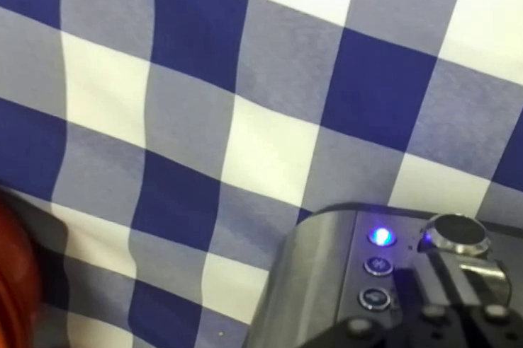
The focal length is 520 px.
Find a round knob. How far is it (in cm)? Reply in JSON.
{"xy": [456, 235], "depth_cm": 18.0}
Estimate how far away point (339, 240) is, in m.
0.20
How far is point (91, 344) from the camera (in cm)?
31.9
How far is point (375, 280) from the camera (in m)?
0.18
